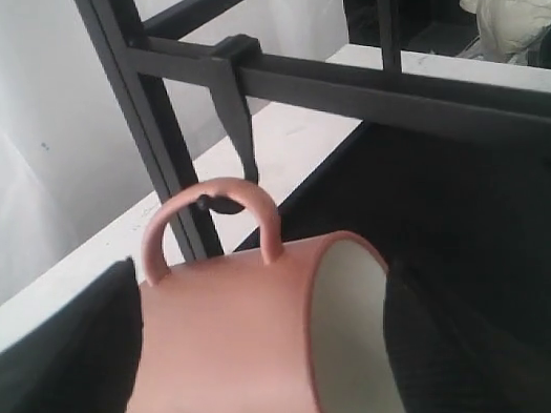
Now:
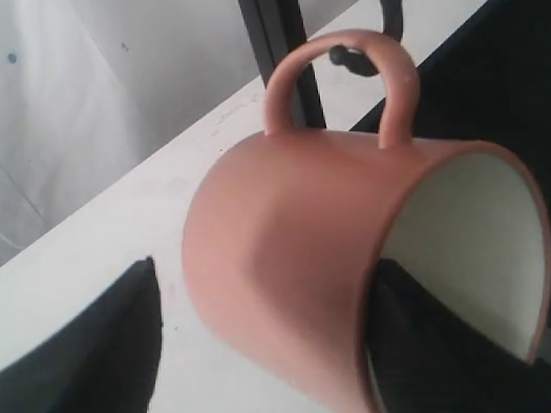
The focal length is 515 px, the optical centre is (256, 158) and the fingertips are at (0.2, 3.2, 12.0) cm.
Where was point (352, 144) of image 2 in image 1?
[239, 266]
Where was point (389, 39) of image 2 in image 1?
[249, 183]
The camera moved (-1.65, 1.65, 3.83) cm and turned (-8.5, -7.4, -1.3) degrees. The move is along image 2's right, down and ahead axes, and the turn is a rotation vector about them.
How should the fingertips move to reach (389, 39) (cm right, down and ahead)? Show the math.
Same point in image 1: (249, 183)
Lens distortion: small
Corrected for the turn = (249, 183) rotated by (8.5, 7.4, 1.3) degrees = (316, 107)
Disparity in x = 316 - 389 = -73 px
Pixels from centre = 316 - 256 = 60 px
Depth = (focal length * move right - pixels from centre * move ahead) / disparity = (515 * (-1.65) - 60 * 3.83) / (-73) = (-849.75 - 229.8) / (-73) = -1079.55 / (-73) = 14.8 cm
Right of the camera = (x - centre x) * depth / focal length = (389 - 256) * 14.8 / 515 = 3.8 cm
Down from the camera = (y - centre y) * depth / focal length = (39 - 158) * 14.8 / 515 = -3.4 cm
Offset = (right, down, depth) - fingertips = (3.8, -3.4, 14.8) - (0.2, 3.2, 12.0) = (3.6, -6.6, 2.8) cm
If I closed now, would that point be between the fingertips? no
